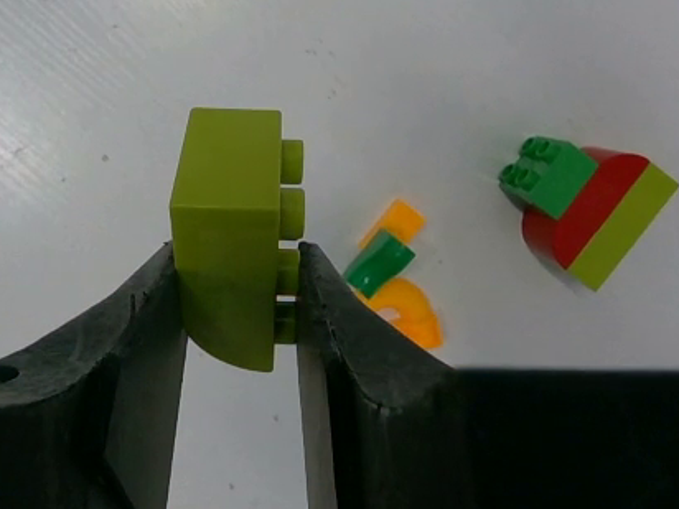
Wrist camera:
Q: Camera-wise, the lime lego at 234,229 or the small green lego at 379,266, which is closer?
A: the lime lego
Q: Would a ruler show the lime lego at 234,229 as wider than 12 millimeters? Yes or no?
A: yes
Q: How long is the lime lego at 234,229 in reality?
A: 55 millimeters
